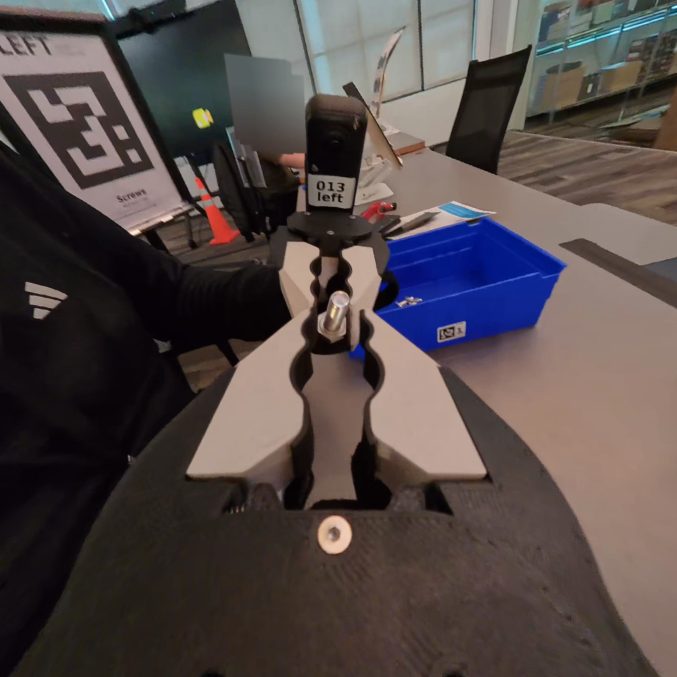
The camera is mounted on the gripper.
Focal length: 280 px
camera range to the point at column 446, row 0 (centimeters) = 365.1
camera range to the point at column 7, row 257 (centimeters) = 21.5
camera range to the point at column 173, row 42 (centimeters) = 261.4
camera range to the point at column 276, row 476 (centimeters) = 6.8
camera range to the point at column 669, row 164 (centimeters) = 224.2
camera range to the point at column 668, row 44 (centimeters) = 341.4
